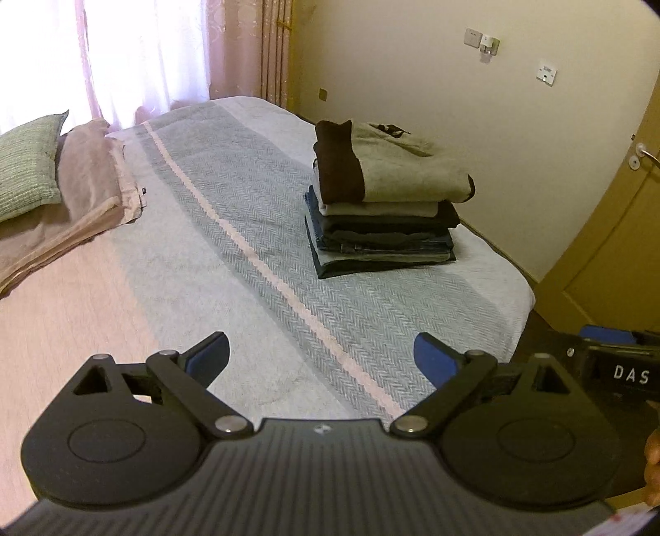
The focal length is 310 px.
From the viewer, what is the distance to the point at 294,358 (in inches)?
23.73

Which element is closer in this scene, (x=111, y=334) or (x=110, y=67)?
(x=111, y=334)

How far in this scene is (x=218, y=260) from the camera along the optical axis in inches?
28.35

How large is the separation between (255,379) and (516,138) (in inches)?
59.79

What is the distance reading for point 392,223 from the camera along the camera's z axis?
629 millimetres

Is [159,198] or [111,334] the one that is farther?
[159,198]

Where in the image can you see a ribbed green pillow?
(24, 164)

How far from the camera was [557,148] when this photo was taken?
1.054 metres

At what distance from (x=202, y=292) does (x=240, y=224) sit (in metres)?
0.222

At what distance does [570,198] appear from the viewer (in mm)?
1102

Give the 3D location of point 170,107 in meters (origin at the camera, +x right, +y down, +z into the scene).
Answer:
(-0.942, -0.959, 1.510)

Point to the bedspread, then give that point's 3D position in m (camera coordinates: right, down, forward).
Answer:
(256, 264), at (-0.163, -0.002, 0.712)

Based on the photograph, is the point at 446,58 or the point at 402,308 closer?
the point at 402,308

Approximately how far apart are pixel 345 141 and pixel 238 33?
1715 millimetres

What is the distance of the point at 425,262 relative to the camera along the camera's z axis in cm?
71.1

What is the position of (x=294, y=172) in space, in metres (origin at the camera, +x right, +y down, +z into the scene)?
(-0.097, -0.294, 0.946)

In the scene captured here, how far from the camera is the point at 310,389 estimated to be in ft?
1.872

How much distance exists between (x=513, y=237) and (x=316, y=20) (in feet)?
6.509

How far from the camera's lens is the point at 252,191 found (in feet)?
2.873
